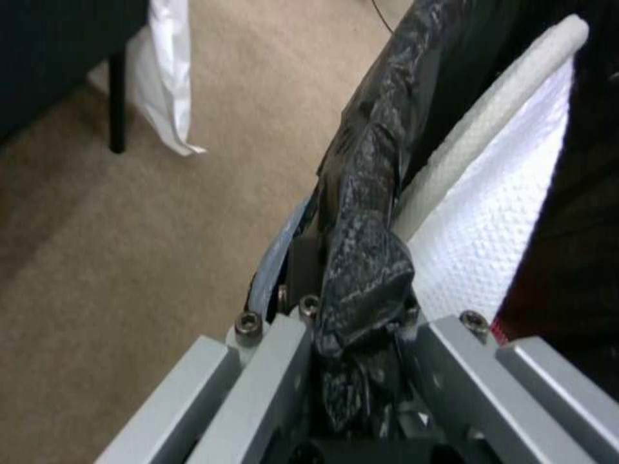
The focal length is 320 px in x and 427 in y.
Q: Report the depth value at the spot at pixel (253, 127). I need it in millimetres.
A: The depth is 768 millimetres.
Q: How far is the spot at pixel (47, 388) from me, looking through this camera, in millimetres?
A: Its depth is about 388 millimetres.
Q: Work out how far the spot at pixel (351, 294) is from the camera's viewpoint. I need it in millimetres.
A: I'd estimate 88 millimetres.
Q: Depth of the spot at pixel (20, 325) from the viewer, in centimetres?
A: 40.4 centimetres or so.
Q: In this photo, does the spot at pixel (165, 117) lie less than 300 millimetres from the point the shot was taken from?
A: No.
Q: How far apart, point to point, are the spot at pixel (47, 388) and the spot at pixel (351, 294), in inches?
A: Straight line: 18.6 inches.
